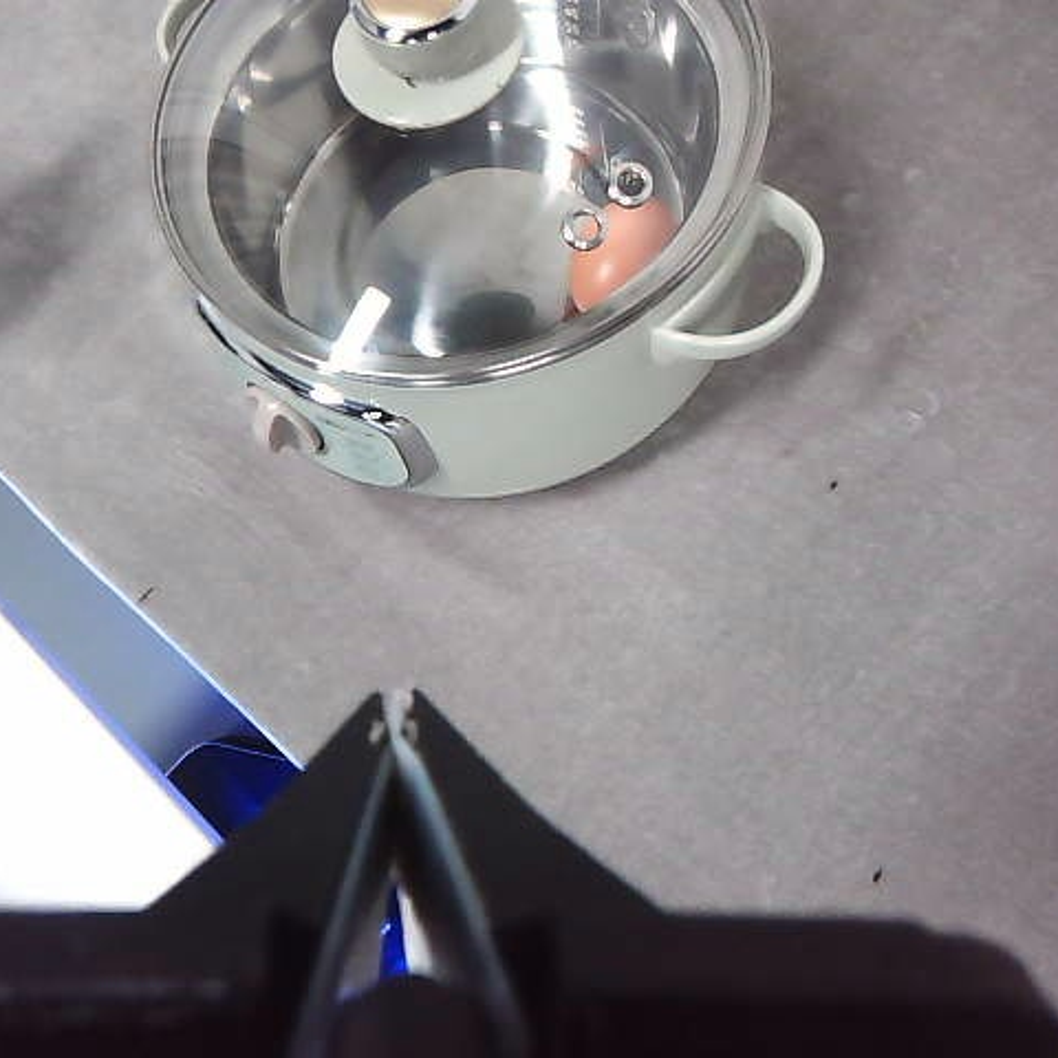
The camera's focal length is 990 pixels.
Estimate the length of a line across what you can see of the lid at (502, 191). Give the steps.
True span ≈ 23.5 cm
Edge pixels: (157, 191), (748, 191)
Span in the image = 748 − 157 = 591 px
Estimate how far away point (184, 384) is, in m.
0.53
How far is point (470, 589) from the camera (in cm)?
46.8
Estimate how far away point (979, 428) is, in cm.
44.5
